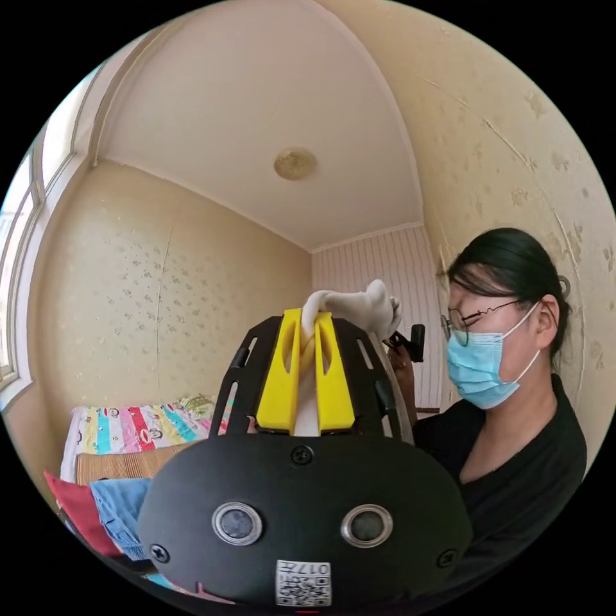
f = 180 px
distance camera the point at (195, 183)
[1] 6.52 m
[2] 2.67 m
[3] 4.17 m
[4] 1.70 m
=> [4]
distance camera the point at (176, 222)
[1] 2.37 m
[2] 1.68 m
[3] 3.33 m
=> [2]
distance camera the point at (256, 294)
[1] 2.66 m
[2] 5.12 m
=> [1]
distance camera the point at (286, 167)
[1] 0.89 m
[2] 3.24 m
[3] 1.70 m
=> [3]
